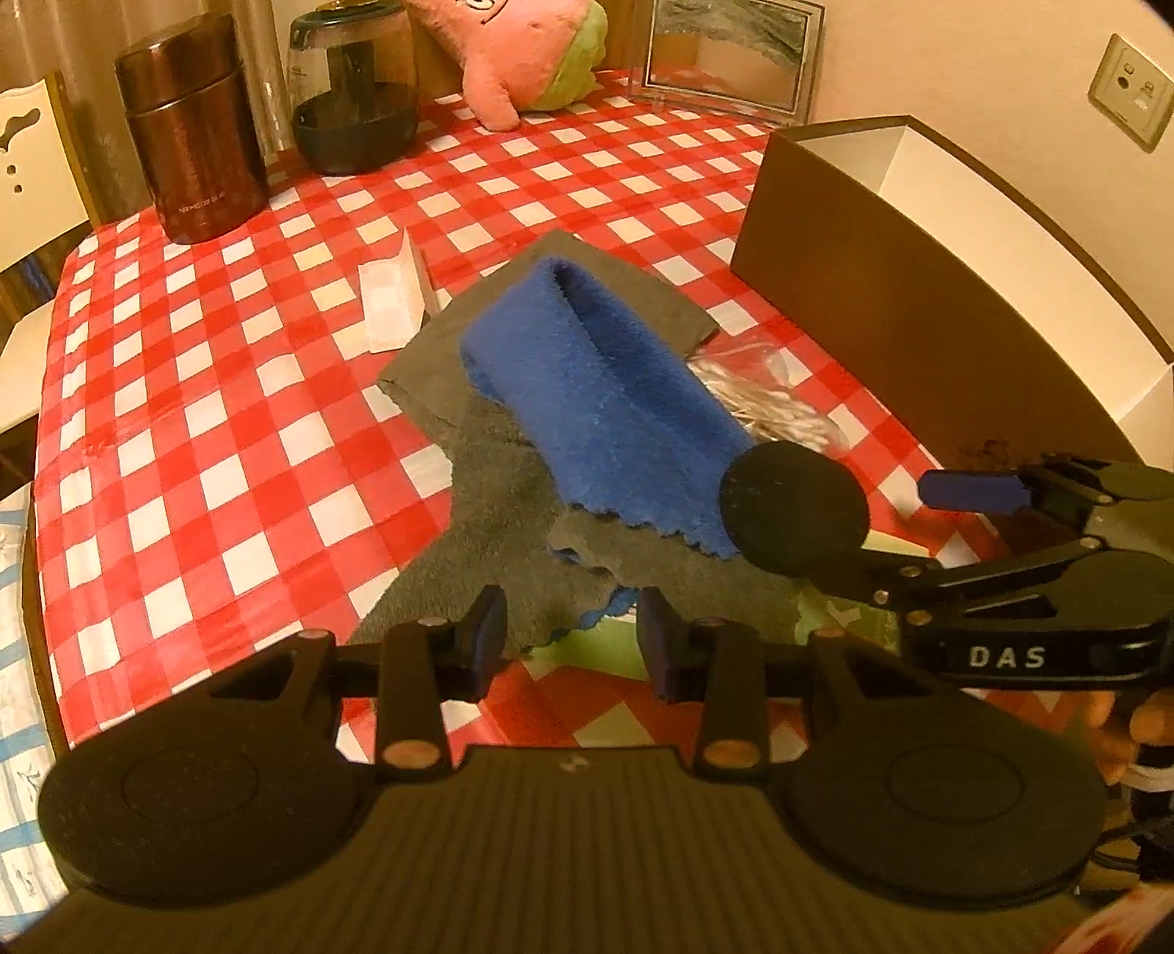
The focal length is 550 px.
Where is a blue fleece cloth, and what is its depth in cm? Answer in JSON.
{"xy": [633, 439], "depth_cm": 21.1}
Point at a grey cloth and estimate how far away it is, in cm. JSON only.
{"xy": [698, 584], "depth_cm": 21.4}
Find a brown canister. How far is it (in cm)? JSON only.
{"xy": [218, 173], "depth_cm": 32.7}
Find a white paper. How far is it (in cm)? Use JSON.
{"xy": [397, 293], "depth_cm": 32.8}
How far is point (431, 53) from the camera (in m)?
0.434
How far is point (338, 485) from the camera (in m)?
0.262
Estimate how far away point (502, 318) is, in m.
0.221
